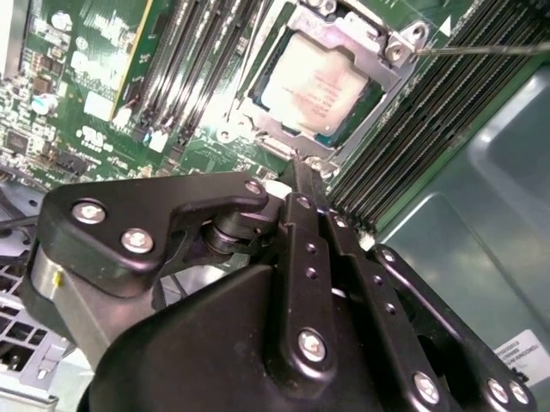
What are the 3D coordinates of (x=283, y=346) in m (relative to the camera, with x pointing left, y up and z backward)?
(-0.002, -0.025, -0.060)

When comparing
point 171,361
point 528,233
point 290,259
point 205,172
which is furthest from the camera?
point 205,172

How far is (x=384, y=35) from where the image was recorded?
16.2cm

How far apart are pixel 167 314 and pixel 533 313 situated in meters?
0.13

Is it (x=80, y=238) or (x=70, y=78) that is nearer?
(x=80, y=238)

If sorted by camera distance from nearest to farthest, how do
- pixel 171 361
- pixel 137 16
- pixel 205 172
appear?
pixel 171 361, pixel 137 16, pixel 205 172

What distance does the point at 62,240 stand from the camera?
2.59 inches

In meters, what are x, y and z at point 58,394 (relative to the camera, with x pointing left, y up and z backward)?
(0.124, -0.110, -0.194)

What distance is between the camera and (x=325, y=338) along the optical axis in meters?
0.07

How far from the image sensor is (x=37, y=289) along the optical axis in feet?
0.25

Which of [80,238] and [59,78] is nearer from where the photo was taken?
[80,238]

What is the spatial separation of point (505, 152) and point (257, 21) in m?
0.14

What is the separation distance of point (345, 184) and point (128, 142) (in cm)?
13.0

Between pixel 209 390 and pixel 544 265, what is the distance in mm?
136

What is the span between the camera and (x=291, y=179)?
14.6 centimetres

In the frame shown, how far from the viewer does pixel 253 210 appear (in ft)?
0.36

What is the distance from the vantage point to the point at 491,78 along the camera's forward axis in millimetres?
171

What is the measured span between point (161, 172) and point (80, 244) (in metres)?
0.15

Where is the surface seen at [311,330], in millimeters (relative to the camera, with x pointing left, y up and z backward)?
(-7, -25, -66)

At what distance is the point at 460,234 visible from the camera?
0.560 feet

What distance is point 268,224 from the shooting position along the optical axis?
0.11 metres

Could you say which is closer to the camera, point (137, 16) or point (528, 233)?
point (528, 233)

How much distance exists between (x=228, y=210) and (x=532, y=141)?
15.2 cm
